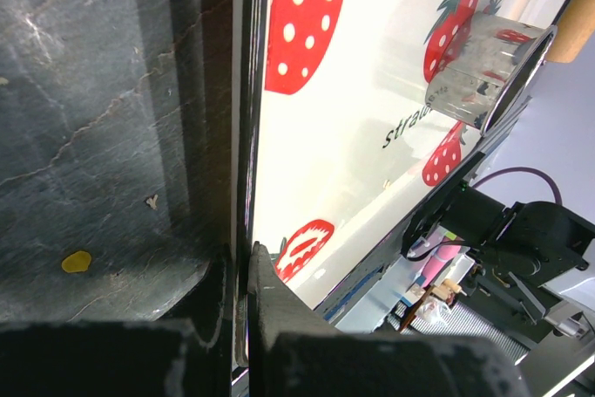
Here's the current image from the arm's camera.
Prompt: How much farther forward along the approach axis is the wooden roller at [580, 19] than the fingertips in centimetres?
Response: About 23.7 cm.

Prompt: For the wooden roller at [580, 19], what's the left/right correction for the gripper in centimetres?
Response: Right 28.3 cm.

